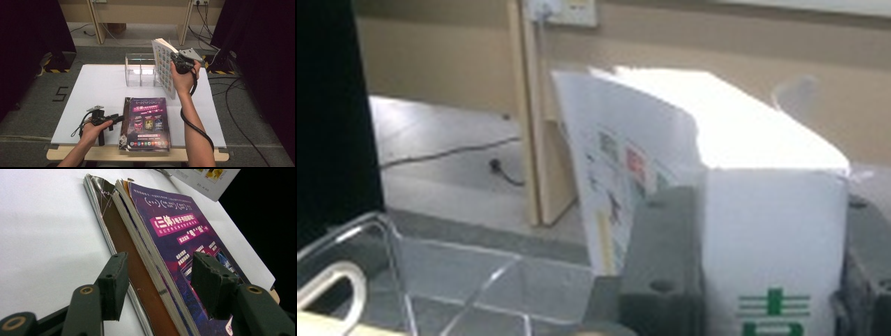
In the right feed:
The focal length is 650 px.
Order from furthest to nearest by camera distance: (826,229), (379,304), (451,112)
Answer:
(451,112) > (379,304) > (826,229)

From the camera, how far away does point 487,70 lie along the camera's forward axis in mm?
1769

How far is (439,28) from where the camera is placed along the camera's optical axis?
1.770 m

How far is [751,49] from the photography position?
1.451 meters

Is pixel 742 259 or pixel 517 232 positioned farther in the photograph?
pixel 517 232

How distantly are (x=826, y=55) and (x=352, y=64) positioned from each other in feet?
3.353

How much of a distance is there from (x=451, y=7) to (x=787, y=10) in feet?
2.768

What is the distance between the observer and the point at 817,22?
136.2 cm

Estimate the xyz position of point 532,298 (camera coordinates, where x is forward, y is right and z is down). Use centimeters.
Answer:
(37.2, -3.3, 7.3)

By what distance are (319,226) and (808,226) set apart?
1752mm

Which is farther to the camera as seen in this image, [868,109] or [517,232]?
[517,232]

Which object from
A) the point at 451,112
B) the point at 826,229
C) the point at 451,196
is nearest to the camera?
the point at 826,229

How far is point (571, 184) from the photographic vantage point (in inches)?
77.11

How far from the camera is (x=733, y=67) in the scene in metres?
1.489

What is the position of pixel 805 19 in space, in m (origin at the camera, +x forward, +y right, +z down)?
(1.370, 0.457, -0.321)

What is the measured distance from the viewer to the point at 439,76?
1.845m

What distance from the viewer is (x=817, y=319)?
0.260 feet

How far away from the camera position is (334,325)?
0.526 m

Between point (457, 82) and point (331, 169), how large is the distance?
400 mm

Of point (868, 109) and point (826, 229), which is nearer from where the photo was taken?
point (826, 229)

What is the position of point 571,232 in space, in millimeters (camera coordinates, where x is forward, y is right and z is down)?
(1869, -57, 184)

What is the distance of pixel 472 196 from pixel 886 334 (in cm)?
204.3

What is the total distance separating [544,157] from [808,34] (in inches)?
31.24
